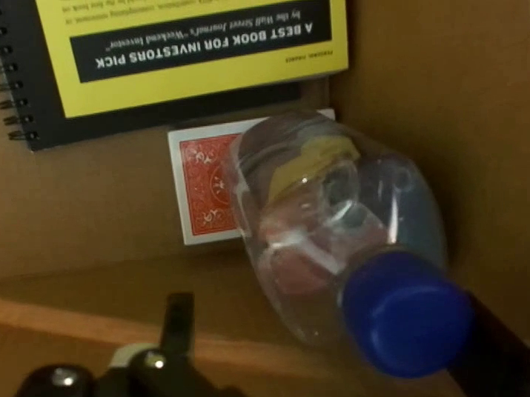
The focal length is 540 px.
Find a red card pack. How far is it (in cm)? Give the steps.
Position in the image: (207, 184)
Edge pixels: (215, 124), (232, 238)
Size in pixels = √((232 − 215)² + (238 − 124)²) = 115 px
True size ≈ 6.5 cm
Distance = focal length × true size ÷ size in pixels = 540 × 6.5 ÷ 115 = 30.5 cm
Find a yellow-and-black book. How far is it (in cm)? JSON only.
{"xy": [204, 44], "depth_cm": 25.3}
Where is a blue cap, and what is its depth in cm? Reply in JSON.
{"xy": [407, 314], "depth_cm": 13.7}
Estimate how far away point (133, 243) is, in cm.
32.2
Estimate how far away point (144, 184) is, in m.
0.31
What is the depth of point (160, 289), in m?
0.28
